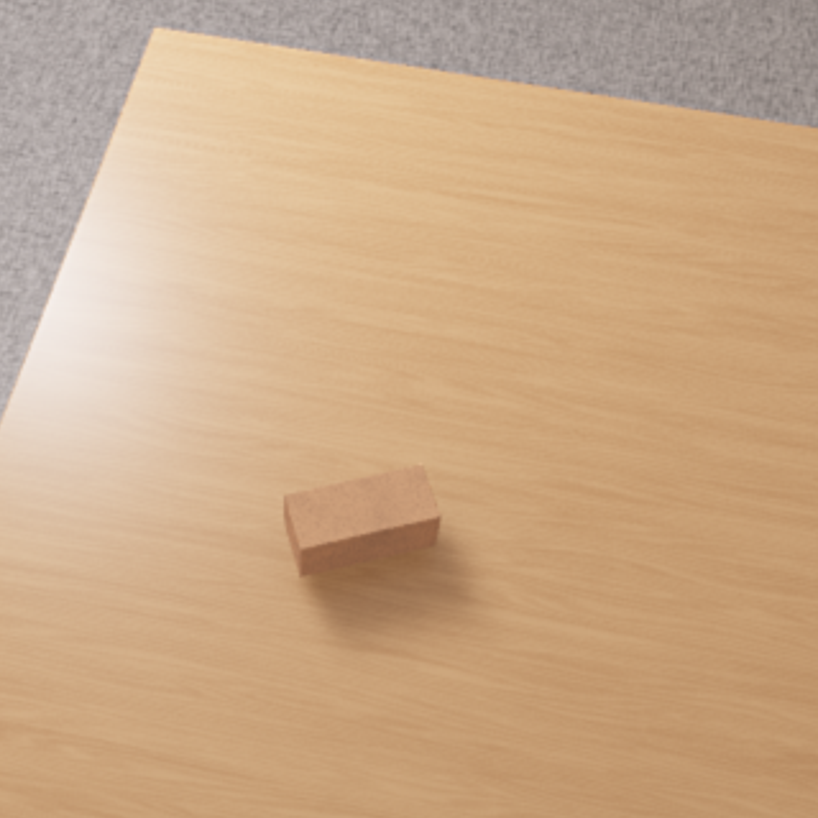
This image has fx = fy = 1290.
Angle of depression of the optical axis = 56°
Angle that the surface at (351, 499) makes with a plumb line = 90°
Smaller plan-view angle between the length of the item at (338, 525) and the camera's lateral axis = 17°
